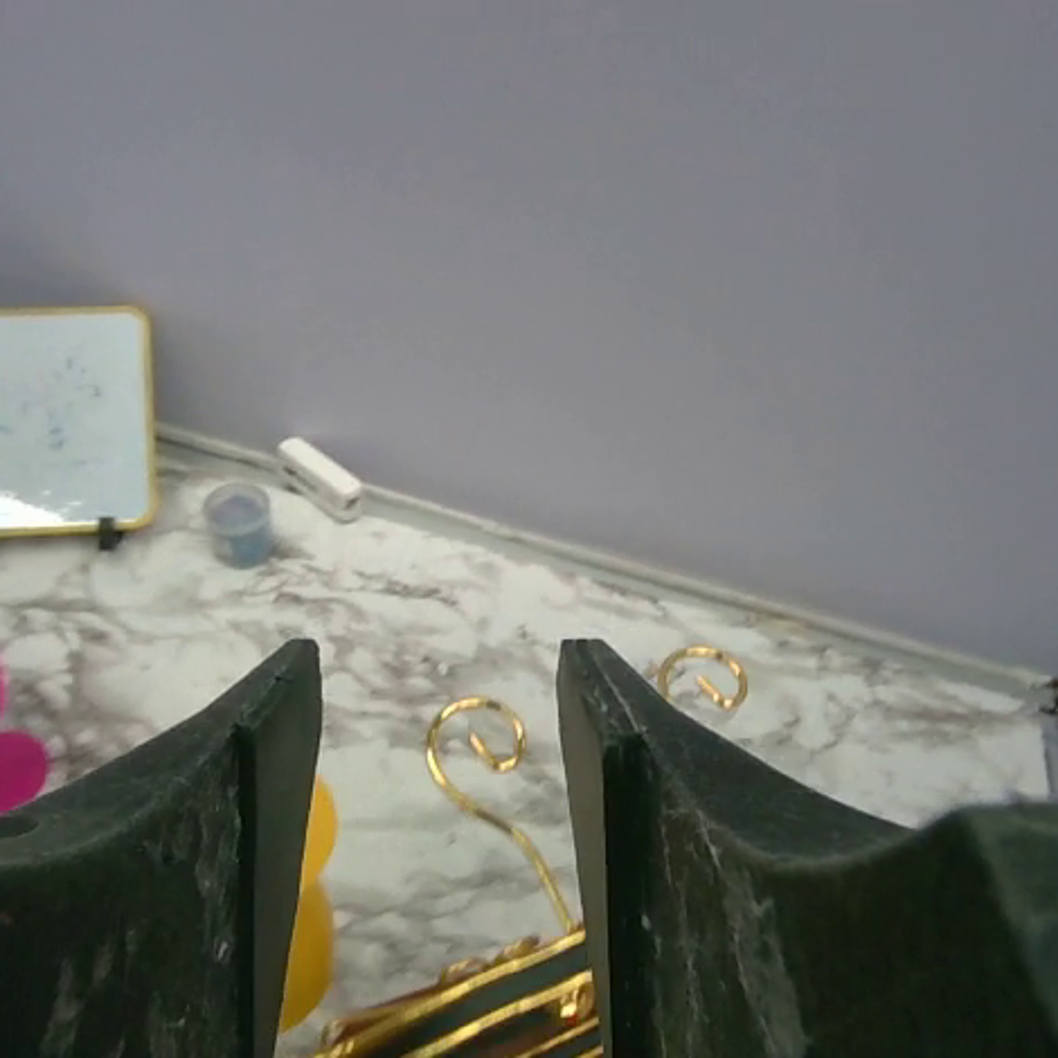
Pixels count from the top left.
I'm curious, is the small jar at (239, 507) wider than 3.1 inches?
no
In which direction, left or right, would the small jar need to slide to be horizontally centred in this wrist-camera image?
right
